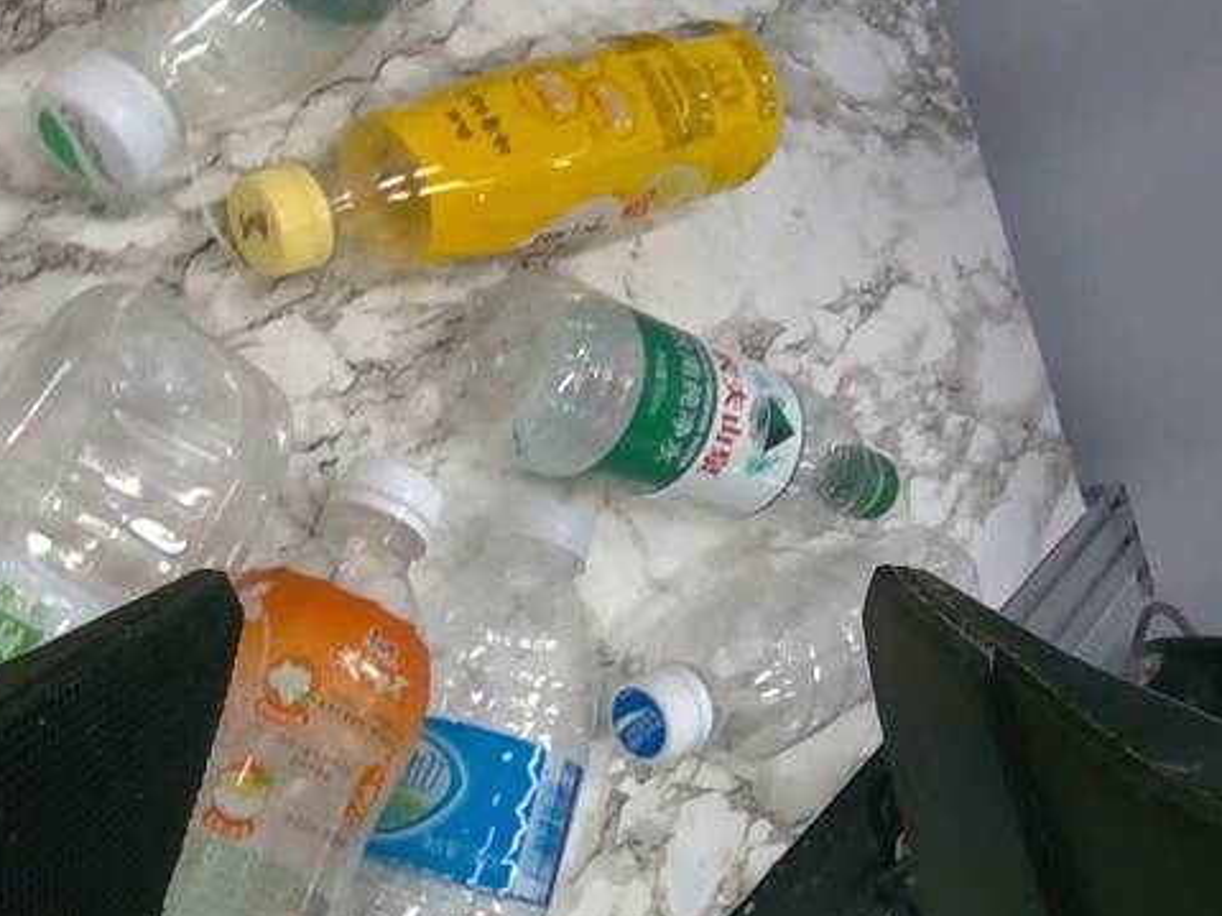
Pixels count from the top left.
**Question:** Could you tell me the width of the yellow bottle?
**Answer:** 2.2 in

**Question:** What depth does the camera see the yellow bottle at?
**Answer:** 14.1 in

**Question:** How far from the camera would you say the green label at pixel (662, 440) is?
**Answer:** 14.6 in

